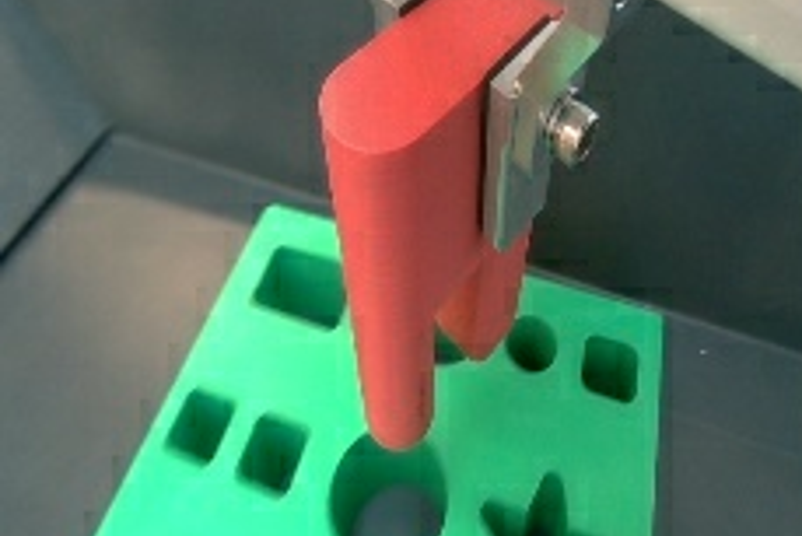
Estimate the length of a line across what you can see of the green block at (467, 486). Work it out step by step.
Real span ≈ 23.6 cm
Edges: (130, 470), (654, 496)
Span in pixels = sqrt((654 - 130)^2 + (496 - 470)^2) = 525 px
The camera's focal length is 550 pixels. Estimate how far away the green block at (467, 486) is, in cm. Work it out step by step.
Depth = focal length * real span / span in pixels = 550 * 23.6 / 525 = 24.7 cm
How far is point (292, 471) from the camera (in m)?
0.28
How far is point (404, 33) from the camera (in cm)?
11.8
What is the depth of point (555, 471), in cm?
24.5
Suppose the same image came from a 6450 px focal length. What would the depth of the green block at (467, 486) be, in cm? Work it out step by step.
Depth = focal length * real span / span in pixels = 6450 * 23.6 / 525 = 289.9 cm
